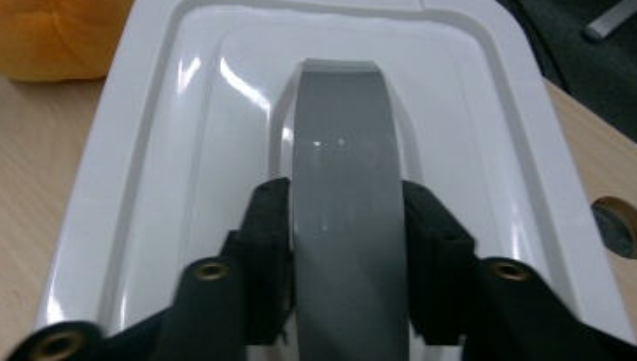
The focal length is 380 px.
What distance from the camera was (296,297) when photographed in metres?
0.08

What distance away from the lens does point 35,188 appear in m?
0.24

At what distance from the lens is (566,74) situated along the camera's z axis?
1.31m

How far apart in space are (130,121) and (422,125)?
124 mm

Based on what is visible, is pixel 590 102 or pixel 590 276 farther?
pixel 590 102

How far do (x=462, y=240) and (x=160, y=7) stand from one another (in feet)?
0.56

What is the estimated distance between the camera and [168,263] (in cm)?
12.4

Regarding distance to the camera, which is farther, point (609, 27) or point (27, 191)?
point (609, 27)

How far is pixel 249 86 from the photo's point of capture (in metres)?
0.17

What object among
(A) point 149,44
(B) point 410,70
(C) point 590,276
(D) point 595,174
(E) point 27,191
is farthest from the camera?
(D) point 595,174

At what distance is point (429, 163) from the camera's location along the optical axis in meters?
0.17

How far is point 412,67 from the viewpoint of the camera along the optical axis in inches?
7.40

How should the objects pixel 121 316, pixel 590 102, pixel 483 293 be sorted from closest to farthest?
pixel 483 293
pixel 121 316
pixel 590 102

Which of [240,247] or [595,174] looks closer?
[240,247]

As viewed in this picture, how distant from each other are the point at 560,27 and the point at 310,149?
169.5 centimetres

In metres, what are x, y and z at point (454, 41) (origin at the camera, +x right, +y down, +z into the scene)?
(0.070, -0.072, 0.198)

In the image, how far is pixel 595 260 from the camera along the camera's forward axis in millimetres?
135

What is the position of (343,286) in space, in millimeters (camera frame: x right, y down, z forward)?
(5, 22, 80)

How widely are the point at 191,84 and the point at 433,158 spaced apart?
0.11 metres

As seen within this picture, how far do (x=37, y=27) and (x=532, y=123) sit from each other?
261mm

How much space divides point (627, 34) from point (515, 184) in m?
1.76

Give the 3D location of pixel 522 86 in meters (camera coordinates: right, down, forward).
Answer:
(0.096, -0.044, 0.182)

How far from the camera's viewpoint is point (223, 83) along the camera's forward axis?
17.2 cm
